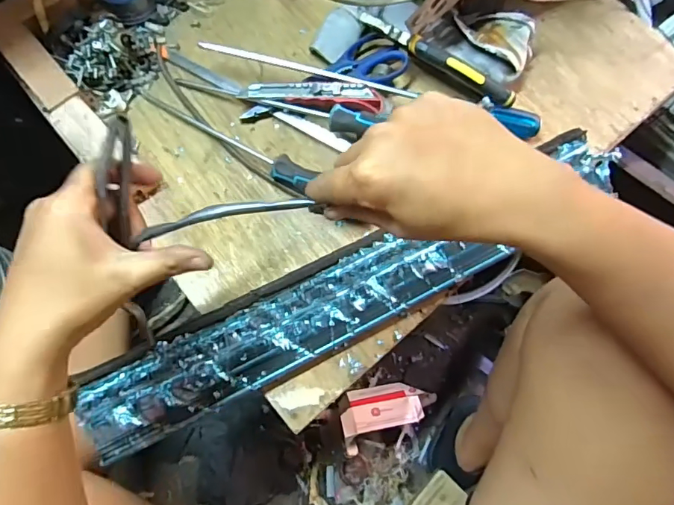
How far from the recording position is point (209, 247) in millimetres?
502

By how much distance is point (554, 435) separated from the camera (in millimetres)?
377

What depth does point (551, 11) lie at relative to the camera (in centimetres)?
57.8

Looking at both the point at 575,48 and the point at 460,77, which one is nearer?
the point at 460,77

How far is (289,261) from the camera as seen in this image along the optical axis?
1.629 feet

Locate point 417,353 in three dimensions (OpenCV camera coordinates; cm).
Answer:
(14.1, 17.5, 80.3)

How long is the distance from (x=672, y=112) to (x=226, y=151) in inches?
26.29

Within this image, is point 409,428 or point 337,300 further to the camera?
point 409,428

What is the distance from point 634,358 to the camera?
0.31m

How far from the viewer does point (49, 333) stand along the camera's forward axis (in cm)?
26.5

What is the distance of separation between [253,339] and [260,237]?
4.62 inches

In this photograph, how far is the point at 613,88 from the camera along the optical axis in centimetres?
55.3

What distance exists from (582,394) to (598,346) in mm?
48

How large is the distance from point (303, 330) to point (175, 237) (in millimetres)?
175

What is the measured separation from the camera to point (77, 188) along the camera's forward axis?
0.29 meters

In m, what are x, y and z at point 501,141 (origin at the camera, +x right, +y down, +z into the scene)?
(0.088, -0.059, 0.243)

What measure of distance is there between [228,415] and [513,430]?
0.48m

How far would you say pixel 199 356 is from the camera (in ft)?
1.43

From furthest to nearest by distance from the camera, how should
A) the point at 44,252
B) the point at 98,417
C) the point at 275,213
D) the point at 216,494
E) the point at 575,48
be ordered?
1. the point at 216,494
2. the point at 575,48
3. the point at 275,213
4. the point at 98,417
5. the point at 44,252

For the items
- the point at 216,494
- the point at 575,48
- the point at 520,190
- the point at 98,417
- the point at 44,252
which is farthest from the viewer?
the point at 216,494

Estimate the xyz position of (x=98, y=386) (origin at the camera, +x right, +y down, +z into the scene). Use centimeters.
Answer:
(-21.5, 12.1, 42.5)

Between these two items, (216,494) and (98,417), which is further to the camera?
(216,494)

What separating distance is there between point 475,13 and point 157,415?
0.57 m
